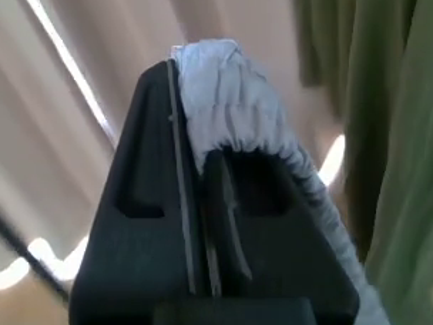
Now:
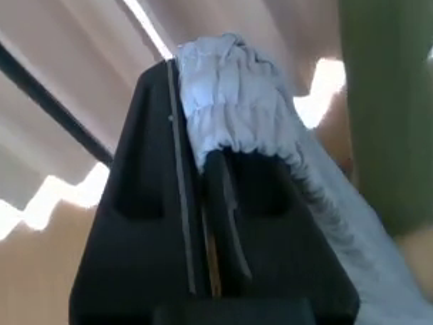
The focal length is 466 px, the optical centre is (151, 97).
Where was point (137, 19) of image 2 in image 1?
[78, 95]
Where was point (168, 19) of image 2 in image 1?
[111, 99]
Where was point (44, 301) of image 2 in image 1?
out of view
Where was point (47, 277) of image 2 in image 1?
out of view
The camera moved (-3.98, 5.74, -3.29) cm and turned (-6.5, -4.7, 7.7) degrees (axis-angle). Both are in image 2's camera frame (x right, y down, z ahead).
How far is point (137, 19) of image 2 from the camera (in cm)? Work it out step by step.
In image 1: (78, 95)
Lens distortion: small
Corrected for the turn = (78, 95) rotated by (6.5, 4.7, -7.7) degrees = (113, 50)
Shift in y = 50 - 19 = 31 px
Pixels from centre = 50 - 97 = -47 px
Depth = (focal length * move down - pixels from centre * move ahead) / shift = (466 * 5.74 - (-47) * (-3.29)) / 31 = (2674.84 - 154.63) / 31 = 2520.21 / 31 = 81.3 cm
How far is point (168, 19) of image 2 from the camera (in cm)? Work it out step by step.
In image 1: (111, 99)
Lens distortion: small
Corrected for the turn = (111, 99) rotated by (6.5, 4.7, -7.7) degrees = (146, 49)
Shift in y = 49 - 19 = 30 px
Pixels from centre = 49 - 97 = -48 px
Depth = (focal length * move down - pixels from centre * move ahead) / shift = (466 * 5.74 - (-48) * (-3.29)) / 30 = (2674.84 - 157.92) / 30 = 2516.92 / 30 = 83.9 cm
